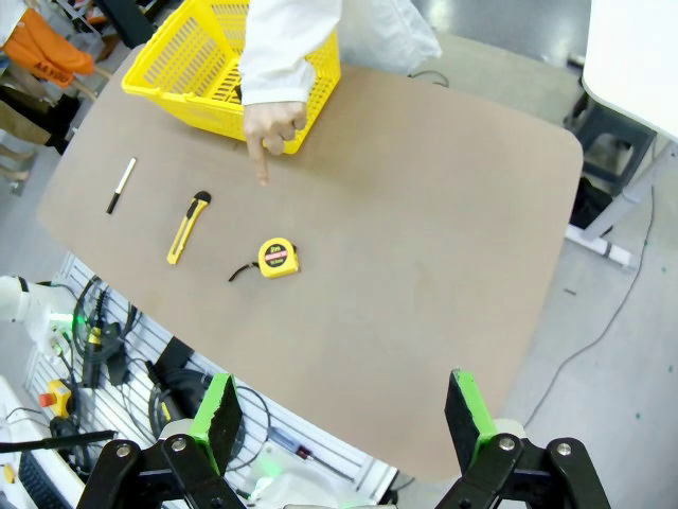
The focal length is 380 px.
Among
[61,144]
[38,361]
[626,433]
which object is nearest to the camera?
[38,361]

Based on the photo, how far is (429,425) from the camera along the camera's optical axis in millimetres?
493

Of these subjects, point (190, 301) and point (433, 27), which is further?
point (433, 27)

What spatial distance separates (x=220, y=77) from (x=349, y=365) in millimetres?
643

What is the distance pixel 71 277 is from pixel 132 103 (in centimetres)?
52.0

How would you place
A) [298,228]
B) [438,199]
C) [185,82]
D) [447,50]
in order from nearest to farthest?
[438,199] → [298,228] → [185,82] → [447,50]

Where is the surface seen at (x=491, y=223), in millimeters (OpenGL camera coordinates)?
(225, 61, -543)

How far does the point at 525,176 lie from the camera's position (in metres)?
0.547

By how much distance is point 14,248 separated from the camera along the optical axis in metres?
2.155

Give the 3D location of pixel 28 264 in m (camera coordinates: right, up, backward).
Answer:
(-2.163, -0.001, -2.051)

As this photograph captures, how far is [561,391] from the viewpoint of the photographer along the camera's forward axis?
1.241 meters

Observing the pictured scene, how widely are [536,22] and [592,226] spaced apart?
53.05 inches

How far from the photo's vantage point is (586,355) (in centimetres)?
124.7

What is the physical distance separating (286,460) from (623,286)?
4.660ft

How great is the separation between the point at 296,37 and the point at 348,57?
12.90 inches

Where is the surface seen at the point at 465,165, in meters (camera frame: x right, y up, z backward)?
(0.199, 0.155, -0.574)

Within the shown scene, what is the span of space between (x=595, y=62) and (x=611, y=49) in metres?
0.074

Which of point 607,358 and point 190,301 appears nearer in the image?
point 190,301

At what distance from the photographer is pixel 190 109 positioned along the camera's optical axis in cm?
57.6

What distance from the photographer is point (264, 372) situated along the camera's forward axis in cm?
56.9

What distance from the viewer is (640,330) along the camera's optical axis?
3.950ft

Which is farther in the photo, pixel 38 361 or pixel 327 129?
pixel 38 361

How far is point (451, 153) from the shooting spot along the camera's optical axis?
0.585 metres
